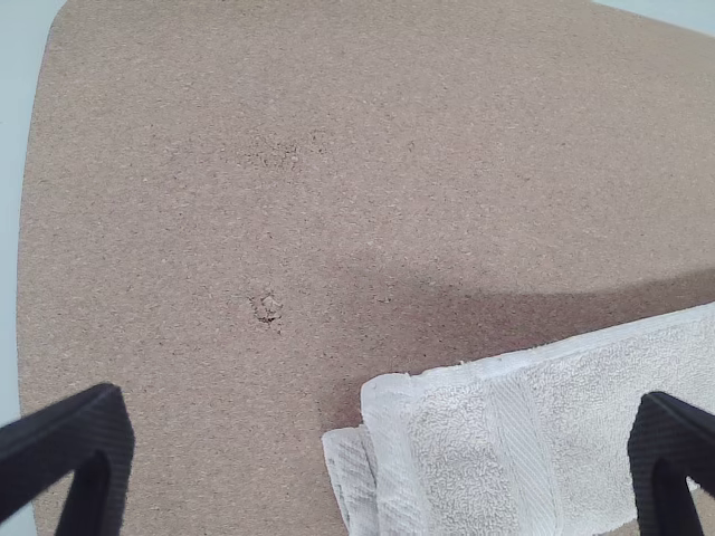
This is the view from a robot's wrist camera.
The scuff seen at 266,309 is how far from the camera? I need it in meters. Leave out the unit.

0.262

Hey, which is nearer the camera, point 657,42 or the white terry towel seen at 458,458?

white terry towel seen at 458,458

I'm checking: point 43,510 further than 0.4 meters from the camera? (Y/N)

N.

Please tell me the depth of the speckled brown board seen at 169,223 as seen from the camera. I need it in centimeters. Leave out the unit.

25.7

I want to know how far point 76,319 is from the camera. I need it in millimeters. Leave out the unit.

239

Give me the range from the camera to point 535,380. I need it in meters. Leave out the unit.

0.270

